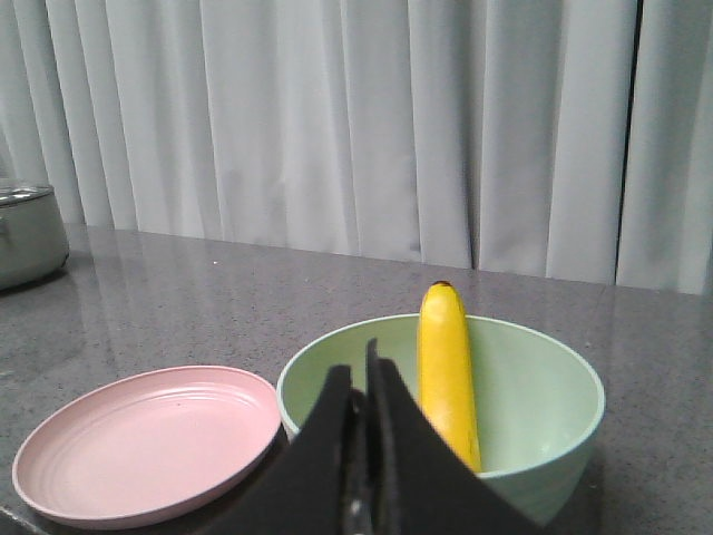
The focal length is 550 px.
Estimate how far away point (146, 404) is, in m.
0.51
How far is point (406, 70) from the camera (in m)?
0.82
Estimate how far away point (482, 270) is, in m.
0.85
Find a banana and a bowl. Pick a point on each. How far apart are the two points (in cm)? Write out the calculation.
Banana: pixel (447, 375), depth ≈ 38.7 cm
Bowl: pixel (534, 400), depth ≈ 39.5 cm
Gap in the image plane ≈ 6.6 cm
Depth gap = 39.5 - 38.7 = 0.8 cm
Straight-line distance = sqrt(gap in the image plane^2 + depth gap^2) = sqrt(6.6^2 + 0.8^2) = 6.6 cm
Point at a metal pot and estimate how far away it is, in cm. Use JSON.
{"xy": [29, 234], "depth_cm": 88.5}
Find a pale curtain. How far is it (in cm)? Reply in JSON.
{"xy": [335, 123], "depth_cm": 89.5}
